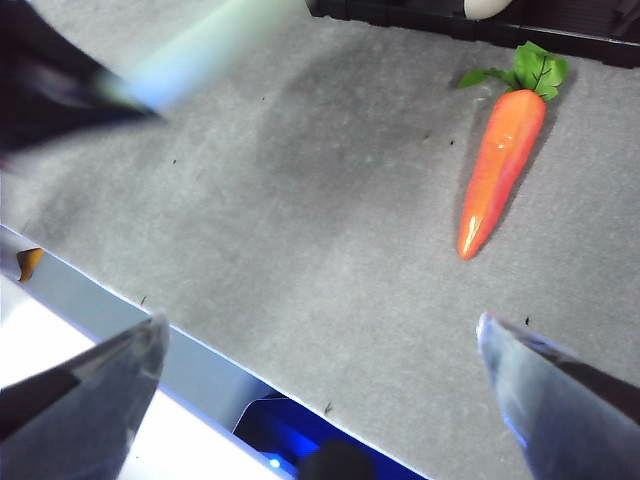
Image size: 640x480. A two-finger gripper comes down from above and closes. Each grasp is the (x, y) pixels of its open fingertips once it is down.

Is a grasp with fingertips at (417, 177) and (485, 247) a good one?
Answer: No

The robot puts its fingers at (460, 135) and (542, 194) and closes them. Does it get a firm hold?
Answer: Yes

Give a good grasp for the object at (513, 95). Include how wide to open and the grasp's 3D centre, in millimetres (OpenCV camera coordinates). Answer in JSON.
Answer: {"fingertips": [[460, 174], [528, 191]], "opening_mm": 54, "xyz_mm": [133, -45, 364]}

